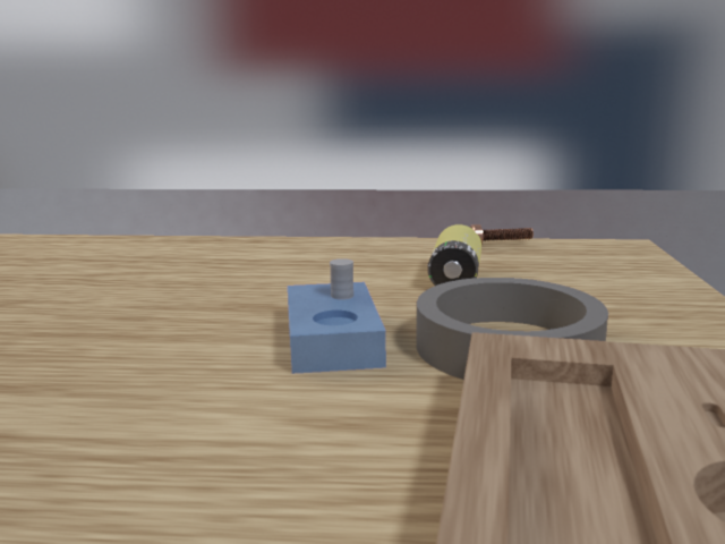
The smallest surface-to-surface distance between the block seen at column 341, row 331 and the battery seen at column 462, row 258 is 5.7cm.
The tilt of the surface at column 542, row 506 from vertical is 90°.
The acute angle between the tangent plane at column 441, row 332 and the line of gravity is 1°.
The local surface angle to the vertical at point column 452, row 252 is 2°.
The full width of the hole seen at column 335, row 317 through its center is 2.3cm.
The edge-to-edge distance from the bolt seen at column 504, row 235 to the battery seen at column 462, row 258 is 5.6cm.
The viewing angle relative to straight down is 74°.
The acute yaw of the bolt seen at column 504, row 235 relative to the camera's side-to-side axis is 7°.
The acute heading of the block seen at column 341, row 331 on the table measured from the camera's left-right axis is 83°.
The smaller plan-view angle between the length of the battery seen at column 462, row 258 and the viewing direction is 12°.
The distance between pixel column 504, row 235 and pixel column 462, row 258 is 13.5cm.
